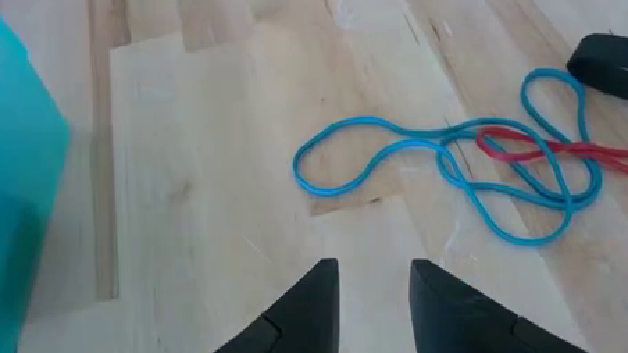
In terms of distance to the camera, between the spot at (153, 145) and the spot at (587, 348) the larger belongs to the spot at (153, 145).
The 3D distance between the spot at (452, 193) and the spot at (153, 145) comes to 15.0 cm.
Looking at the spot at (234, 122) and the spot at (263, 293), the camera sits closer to the spot at (263, 293).
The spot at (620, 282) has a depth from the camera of 17.4 cm.
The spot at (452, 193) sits 20.3 cm from the camera.
